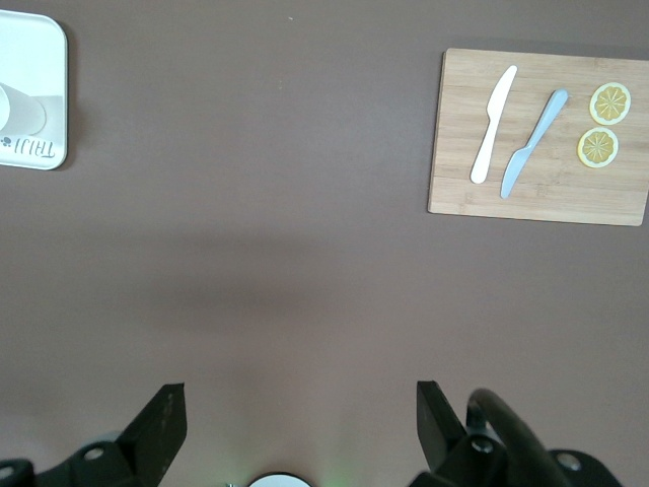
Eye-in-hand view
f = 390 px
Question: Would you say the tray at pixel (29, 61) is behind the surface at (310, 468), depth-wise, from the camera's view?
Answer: nope

